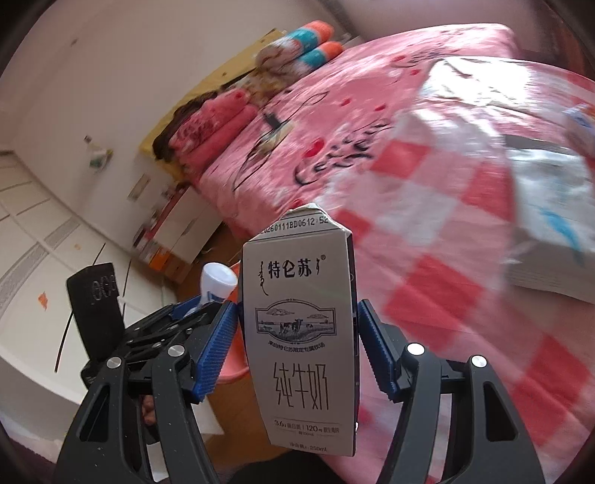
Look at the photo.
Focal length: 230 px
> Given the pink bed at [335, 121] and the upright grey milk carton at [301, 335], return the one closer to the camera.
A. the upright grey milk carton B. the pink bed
A
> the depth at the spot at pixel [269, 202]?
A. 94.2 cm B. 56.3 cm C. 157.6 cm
B
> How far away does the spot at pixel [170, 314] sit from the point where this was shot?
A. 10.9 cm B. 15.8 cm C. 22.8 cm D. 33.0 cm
C
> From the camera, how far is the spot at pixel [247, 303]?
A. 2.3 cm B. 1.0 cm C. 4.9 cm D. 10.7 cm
D
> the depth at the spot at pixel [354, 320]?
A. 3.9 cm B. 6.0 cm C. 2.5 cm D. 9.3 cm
D
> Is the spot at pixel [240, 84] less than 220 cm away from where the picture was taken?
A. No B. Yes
B
